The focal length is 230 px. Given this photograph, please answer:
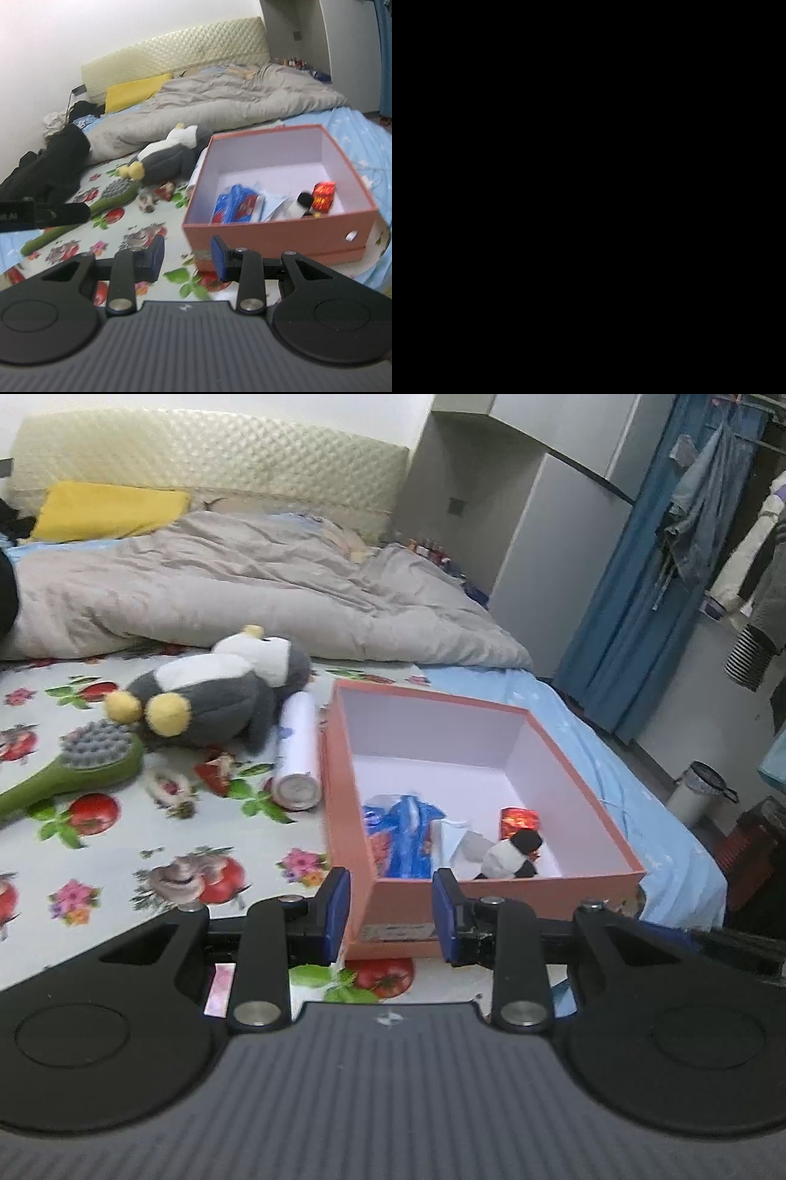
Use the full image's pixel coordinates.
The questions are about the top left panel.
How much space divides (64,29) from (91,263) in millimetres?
2567

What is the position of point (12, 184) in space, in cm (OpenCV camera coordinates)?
(-78.5, -4.2, 72.1)

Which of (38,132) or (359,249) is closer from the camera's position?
(359,249)

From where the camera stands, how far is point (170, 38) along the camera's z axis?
1663 millimetres

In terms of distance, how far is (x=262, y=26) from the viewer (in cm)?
158.6

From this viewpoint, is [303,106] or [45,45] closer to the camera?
[303,106]

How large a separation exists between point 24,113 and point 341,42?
9.433 feet

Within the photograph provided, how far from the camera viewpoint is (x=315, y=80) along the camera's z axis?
1009 mm

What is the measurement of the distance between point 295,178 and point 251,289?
20.87 inches

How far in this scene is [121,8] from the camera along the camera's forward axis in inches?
58.49

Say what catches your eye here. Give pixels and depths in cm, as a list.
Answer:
- green brush (99,204): 62.3 cm
- open pink box (280,238): 31.0 cm
- small panda plush (301,204): 36.9 cm
- black garment (48,171): 72.2 cm
- red foil packet (324,194): 44.7 cm
- blue plastic packet (233,206): 40.8 cm

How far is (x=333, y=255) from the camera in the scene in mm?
310

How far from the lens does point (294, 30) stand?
1.592 metres

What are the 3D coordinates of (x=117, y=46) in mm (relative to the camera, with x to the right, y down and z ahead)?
(-743, -1442, 1724)

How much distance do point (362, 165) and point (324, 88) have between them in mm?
651

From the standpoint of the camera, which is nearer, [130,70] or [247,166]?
[247,166]

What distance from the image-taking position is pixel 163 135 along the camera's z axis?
33.87 inches

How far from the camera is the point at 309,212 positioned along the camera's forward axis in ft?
1.192
